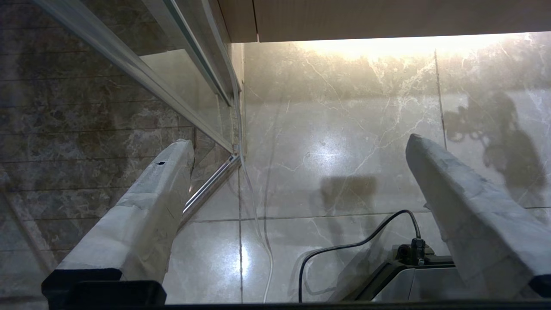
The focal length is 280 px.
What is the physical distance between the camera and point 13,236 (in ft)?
2.602

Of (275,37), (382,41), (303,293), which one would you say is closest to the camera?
(275,37)

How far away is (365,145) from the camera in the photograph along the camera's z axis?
0.818m

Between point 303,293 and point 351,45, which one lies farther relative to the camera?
point 351,45

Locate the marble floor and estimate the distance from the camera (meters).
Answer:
[336, 128], 0.826 meters

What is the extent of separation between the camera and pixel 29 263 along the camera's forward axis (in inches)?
30.90

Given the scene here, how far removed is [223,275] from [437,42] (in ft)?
3.043

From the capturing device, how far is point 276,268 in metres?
0.773

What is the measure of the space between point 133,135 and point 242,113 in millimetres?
322

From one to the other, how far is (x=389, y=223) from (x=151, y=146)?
2.331 feet

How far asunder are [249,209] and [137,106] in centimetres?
44.3

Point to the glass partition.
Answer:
(128, 86)

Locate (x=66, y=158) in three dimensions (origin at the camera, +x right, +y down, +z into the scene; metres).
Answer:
(-0.599, 0.001, 0.806)

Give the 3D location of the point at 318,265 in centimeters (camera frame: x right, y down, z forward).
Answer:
(12.1, 29.4, 77.4)

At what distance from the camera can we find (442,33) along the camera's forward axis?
62.3cm

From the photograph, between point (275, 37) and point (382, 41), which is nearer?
point (275, 37)

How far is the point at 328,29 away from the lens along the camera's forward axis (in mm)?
588

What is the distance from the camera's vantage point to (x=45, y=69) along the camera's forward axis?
84.2 centimetres

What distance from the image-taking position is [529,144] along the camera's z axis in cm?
80.7
